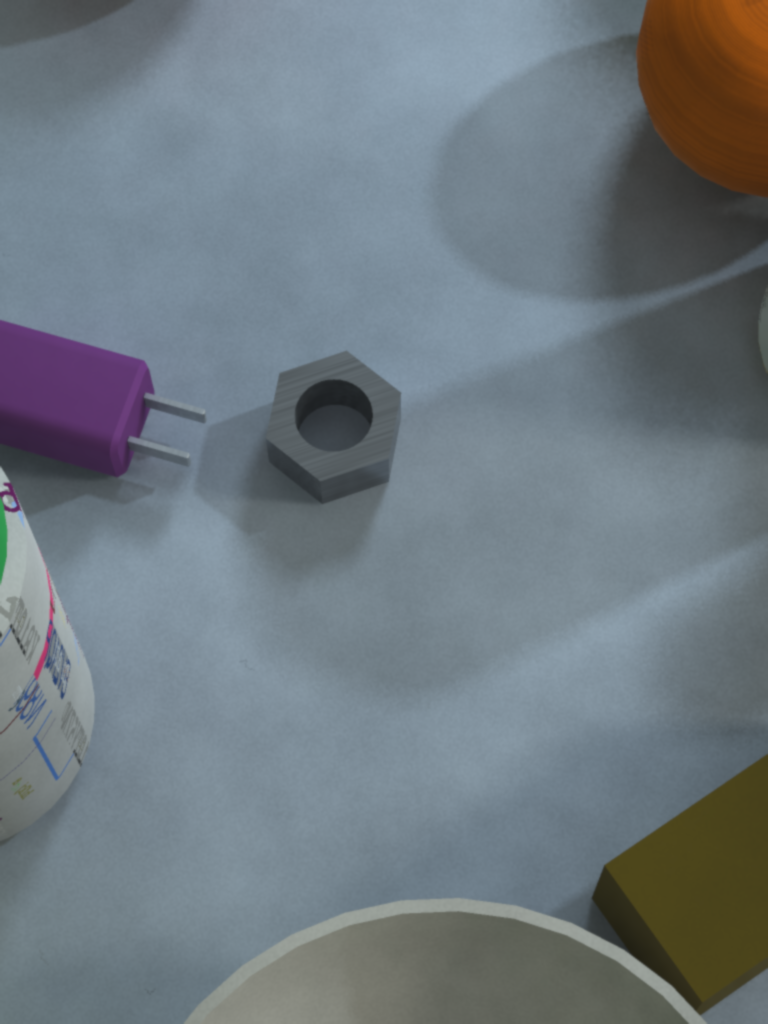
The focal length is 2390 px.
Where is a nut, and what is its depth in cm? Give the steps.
Pixel: (326, 390)
Opposite edges: (319, 501), (347, 351)
Apparent size = √((347 - 319)² + (501 - 351)²) = 153 px
Physical size ≈ 3.9 cm
Distance = focal length × physical size / apparent size = 2390 × 3.9 / 153 = 60.9 cm
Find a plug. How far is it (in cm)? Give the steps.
Pixel: (79, 402)
Opposite edges: (76, 465), (108, 351)
Apparent size = √((108 - 76)² + (465 - 351)²) = 118 px
Physical size ≈ 3.1 cm
Distance = focal length × physical size / apparent size = 2390 × 3.1 / 118 = 62.8 cm
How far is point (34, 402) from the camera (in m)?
0.61
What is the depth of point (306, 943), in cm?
53.8
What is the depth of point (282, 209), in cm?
65.3
